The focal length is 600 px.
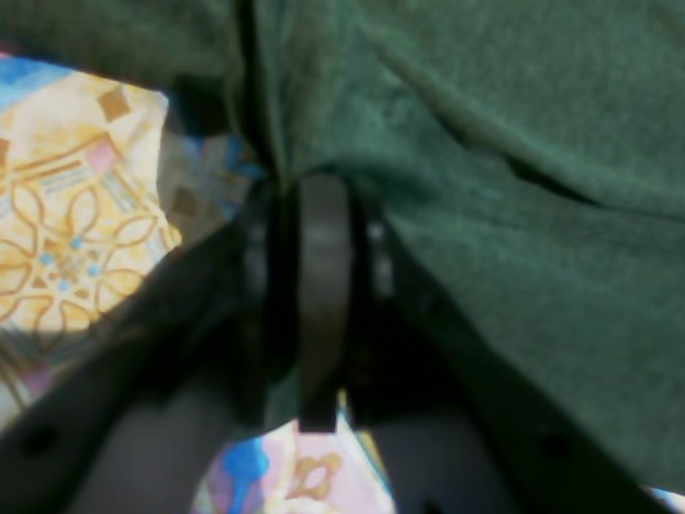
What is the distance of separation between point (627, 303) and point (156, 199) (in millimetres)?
153

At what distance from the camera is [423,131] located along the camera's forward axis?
17.8 centimetres

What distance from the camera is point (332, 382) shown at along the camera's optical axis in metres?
0.100

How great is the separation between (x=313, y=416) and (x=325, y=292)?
23mm

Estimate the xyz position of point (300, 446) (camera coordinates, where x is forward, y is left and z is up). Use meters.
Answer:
(0.176, 0.013, -0.056)

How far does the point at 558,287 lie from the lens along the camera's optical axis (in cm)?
19.2

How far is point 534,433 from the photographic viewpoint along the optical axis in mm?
66

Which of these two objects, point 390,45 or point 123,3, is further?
point 390,45

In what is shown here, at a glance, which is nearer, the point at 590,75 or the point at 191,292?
the point at 191,292

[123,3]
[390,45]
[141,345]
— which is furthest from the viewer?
[390,45]

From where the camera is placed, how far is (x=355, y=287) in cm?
9.6

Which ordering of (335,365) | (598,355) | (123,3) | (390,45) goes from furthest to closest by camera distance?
(598,355)
(390,45)
(123,3)
(335,365)

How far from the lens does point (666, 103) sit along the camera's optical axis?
0.206 m

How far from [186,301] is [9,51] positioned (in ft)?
0.384

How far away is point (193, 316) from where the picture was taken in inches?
3.21

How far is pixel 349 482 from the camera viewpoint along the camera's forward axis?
18.1 centimetres

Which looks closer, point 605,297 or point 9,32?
point 9,32

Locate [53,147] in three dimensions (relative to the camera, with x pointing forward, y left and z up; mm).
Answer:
(159, 80, 30)

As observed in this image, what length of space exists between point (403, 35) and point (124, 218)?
0.318ft

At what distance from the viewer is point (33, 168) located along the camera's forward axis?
0.158m

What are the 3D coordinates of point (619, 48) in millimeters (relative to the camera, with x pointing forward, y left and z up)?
(201, -91, 69)

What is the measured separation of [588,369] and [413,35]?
11.8 centimetres

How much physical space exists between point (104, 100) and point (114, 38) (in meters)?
0.017
